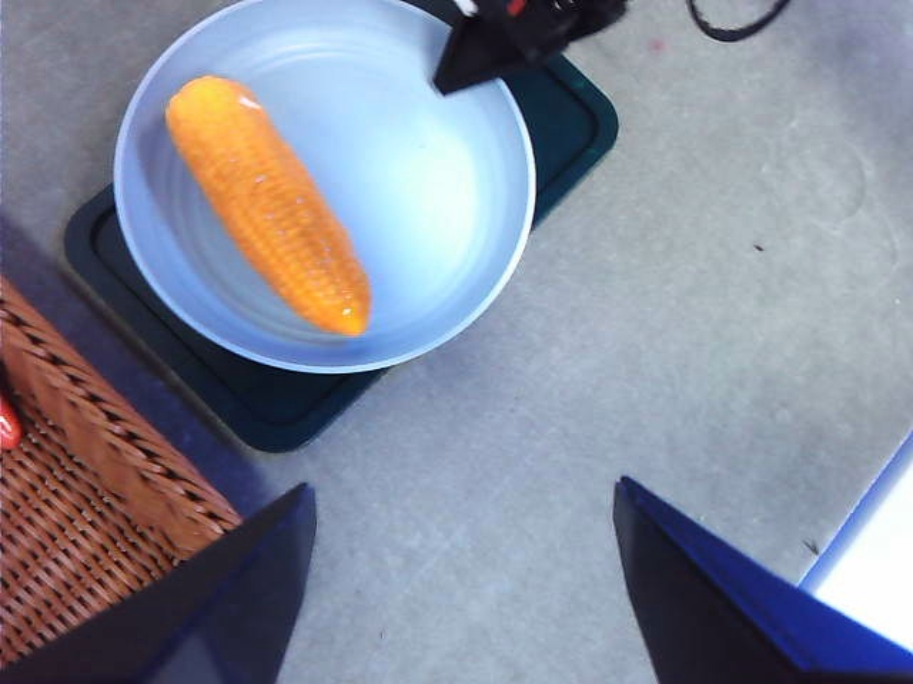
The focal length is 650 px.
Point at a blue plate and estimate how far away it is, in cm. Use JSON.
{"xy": [430, 187], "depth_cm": 35.9}
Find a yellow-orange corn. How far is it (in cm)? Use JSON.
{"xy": [268, 204], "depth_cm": 29.5}
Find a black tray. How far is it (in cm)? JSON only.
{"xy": [571, 128], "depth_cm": 37.5}
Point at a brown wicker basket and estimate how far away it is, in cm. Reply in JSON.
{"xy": [72, 499], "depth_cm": 29.9}
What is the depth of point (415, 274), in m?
0.347
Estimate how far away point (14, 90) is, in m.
0.348
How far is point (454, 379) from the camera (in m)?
0.340
